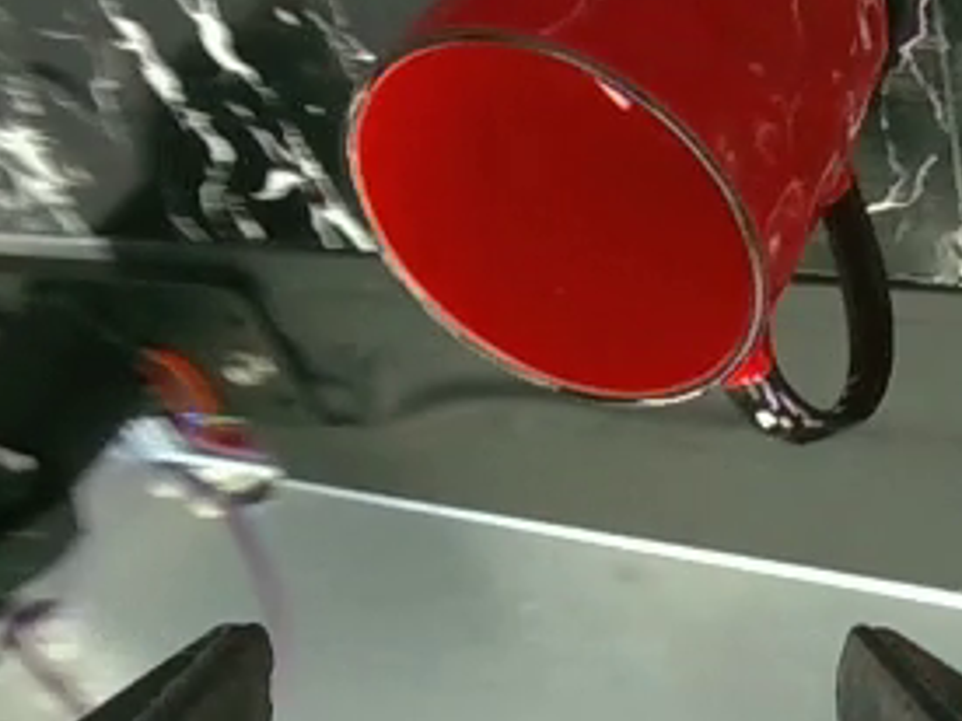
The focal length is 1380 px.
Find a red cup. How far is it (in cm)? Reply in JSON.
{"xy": [603, 145], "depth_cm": 31.0}
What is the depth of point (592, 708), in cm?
60.3
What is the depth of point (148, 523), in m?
0.677
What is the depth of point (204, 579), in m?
0.700
